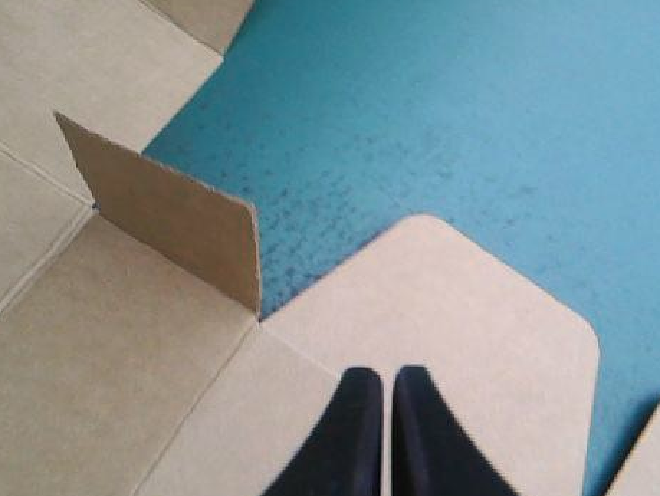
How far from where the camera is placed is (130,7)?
14.99 inches

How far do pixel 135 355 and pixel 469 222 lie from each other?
18.0 cm

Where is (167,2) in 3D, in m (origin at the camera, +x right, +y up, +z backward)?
(-0.086, 0.131, -0.383)

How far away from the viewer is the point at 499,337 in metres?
0.361

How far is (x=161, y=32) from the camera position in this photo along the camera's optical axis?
380 mm

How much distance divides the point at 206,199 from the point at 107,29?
16.2cm

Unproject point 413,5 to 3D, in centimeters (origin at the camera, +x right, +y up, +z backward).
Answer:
(4.8, 14.0, -40.4)

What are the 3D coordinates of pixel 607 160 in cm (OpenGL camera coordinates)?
(15.8, 5.0, -39.5)

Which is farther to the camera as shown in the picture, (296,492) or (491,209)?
(491,209)

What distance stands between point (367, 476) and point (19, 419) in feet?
0.919

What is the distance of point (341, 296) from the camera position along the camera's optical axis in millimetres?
356

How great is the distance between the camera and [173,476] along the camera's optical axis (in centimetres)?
32.6

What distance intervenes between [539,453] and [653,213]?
149 mm

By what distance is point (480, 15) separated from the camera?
0.408 m

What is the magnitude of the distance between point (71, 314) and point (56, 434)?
53 mm

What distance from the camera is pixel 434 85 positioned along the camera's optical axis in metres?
0.393

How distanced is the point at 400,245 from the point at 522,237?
0.068m

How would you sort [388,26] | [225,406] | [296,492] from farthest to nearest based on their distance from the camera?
[388,26] > [225,406] > [296,492]

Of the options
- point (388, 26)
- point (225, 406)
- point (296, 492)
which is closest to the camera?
point (296, 492)

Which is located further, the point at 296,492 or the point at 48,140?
the point at 48,140

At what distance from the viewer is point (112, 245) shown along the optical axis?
1.140 feet

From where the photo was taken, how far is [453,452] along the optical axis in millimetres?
90
